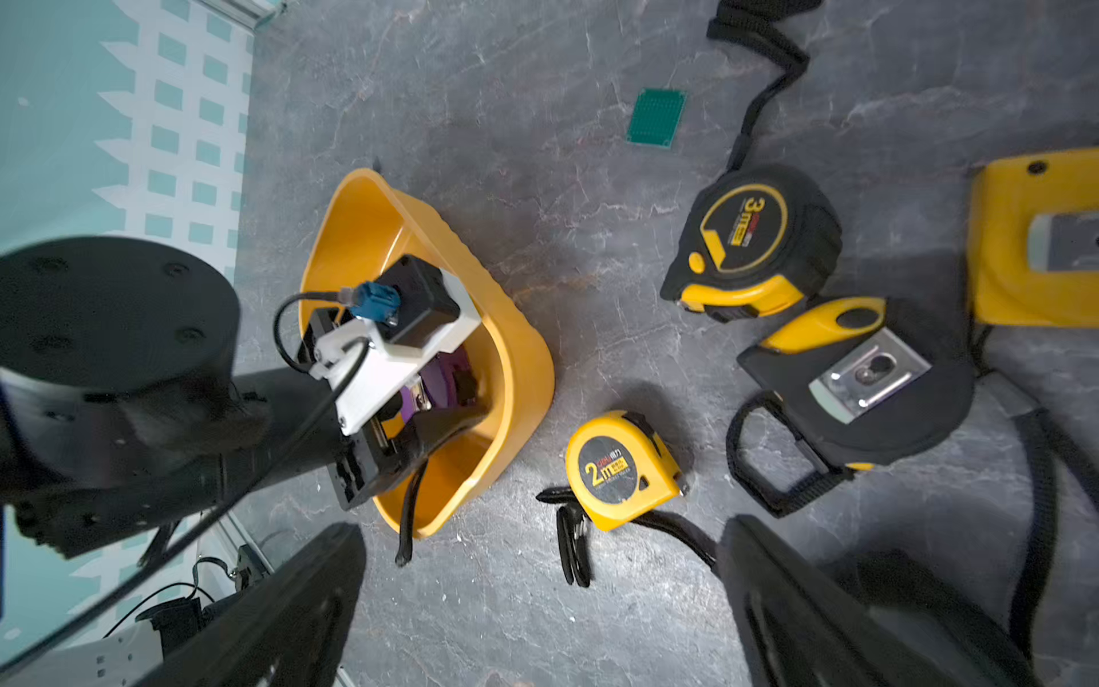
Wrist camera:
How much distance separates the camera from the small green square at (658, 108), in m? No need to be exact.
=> Approximately 0.23 m.
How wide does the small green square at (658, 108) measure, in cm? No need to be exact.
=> Approximately 3 cm.
